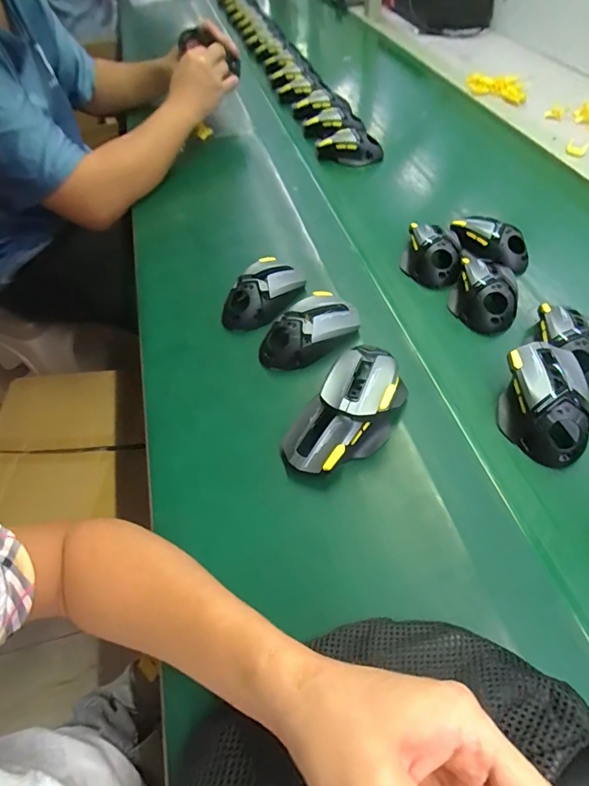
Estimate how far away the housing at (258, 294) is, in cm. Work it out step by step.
Edge pixels: (289, 265), (225, 329)
True span ~ 11.1 cm
Span in the image = sqrt((289 - 225)**2 + (329 - 265)**2) = 91 px
Focal length ~ 440 px
Distance from the camera = focal length * true span / span in the image = 440 * 11.1 / 91 = 53.7 cm
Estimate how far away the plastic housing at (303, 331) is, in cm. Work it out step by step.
Edge pixels: (261, 364), (350, 305)
True span ~ 12.1 cm
Span in the image = sqrt((350 - 261)**2 + (364 - 305)**2) = 107 px
Distance from the camera = focal length * true span / span in the image = 440 * 12.1 / 107 = 49.8 cm
